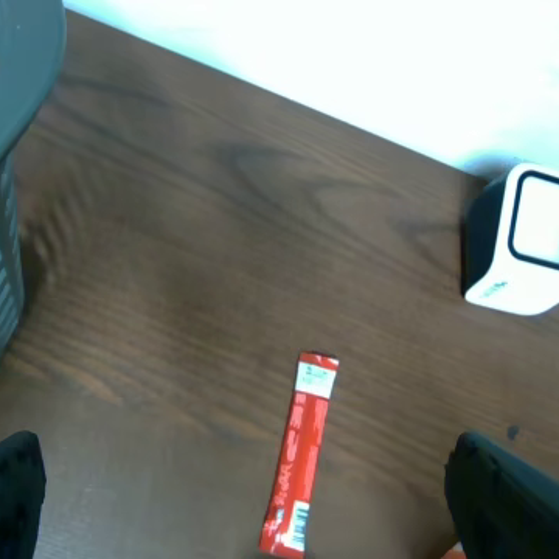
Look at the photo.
Prompt: If you cut the picture in two and binned the half with the white barcode scanner, which half, right or left, did you bin? Return JSON.
Response: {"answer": "right"}

Prompt: After spinning the image half a turn, is the white barcode scanner on the left-hand side? Return JSON.
Response: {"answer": "yes"}

